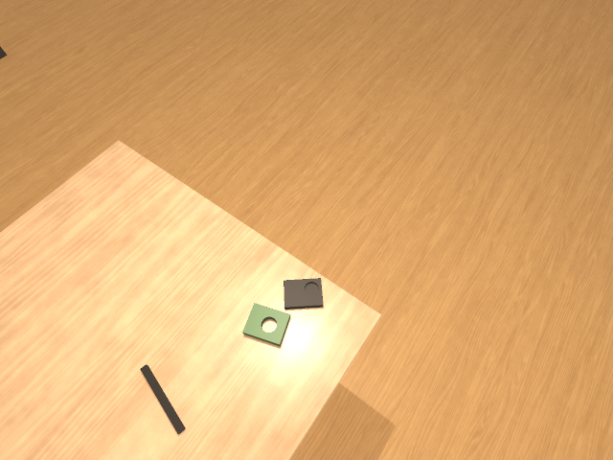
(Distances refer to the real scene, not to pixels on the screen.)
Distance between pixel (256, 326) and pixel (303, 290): 0.120 meters
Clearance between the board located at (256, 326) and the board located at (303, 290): 0.011 meters
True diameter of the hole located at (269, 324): 0.032 meters
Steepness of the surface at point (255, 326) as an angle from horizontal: 0 deg
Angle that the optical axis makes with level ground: 61 deg
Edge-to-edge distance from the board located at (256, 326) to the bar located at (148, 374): 0.177 meters
